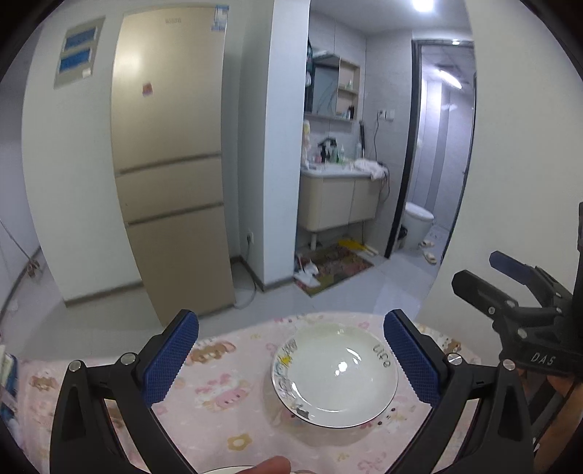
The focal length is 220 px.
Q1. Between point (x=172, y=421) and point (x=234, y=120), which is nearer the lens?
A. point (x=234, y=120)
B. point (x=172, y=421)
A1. B

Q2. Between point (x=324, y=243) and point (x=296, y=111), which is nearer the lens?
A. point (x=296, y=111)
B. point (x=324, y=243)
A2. A

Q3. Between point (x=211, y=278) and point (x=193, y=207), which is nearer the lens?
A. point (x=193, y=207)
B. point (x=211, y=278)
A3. A

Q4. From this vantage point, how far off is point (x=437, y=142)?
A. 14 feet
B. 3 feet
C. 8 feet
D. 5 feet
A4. C

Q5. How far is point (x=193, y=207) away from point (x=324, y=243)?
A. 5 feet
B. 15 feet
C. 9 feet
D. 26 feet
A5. A

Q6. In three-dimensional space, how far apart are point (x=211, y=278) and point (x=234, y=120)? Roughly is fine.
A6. 4 feet

